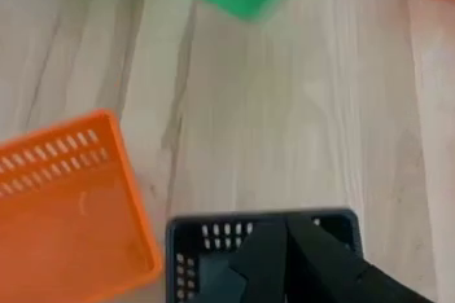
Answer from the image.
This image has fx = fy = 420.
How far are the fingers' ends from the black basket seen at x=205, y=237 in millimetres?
145 mm
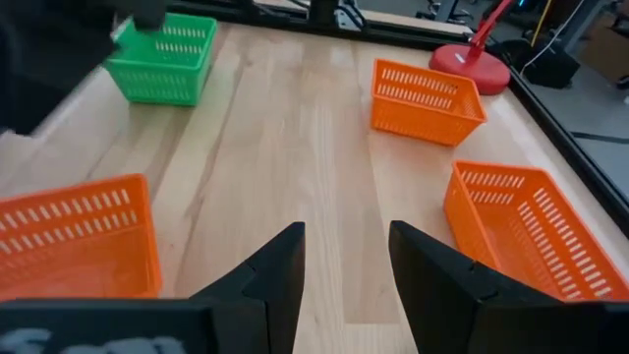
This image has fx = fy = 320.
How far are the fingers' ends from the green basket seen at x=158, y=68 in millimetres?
353 mm
